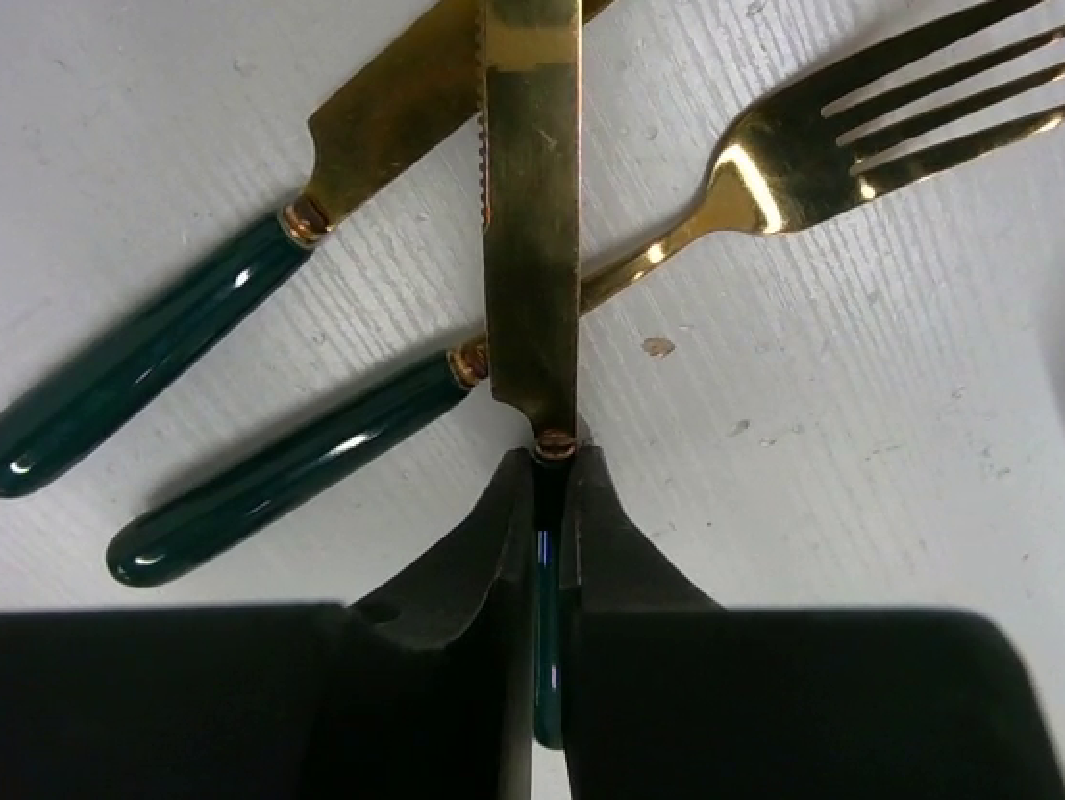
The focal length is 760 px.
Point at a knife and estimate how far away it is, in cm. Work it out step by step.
Pixel: (531, 170)
Edge pixels: (489, 324), (577, 324)
Size in pixels = 577 - 489 = 88 px
True size ~ 1.5 cm
Distance from the camera = focal length * true size / size in pixels = 760 * 1.5 / 88 = 13.0 cm
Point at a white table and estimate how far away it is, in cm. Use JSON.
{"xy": [871, 477], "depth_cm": 15.5}
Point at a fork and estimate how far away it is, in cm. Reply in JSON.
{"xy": [871, 100], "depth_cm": 12.0}
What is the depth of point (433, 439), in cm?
14.9
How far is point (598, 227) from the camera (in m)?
0.131
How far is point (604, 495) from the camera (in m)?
0.114
